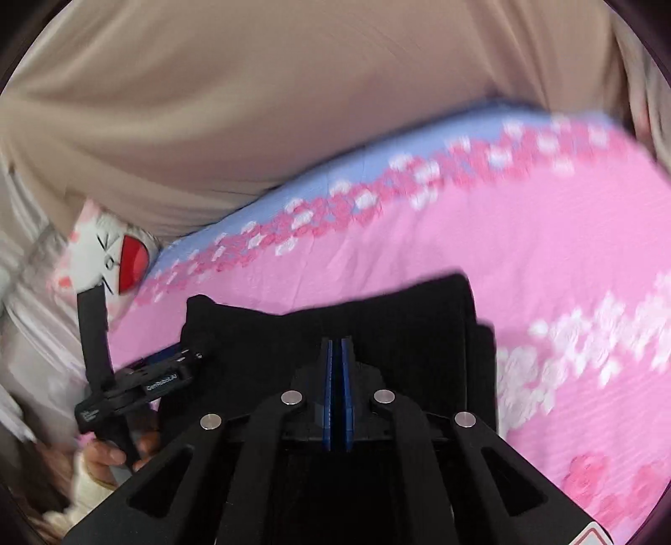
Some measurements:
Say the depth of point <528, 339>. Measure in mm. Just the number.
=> 135
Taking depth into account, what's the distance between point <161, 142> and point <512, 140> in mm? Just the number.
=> 544
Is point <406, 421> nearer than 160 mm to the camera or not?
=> yes
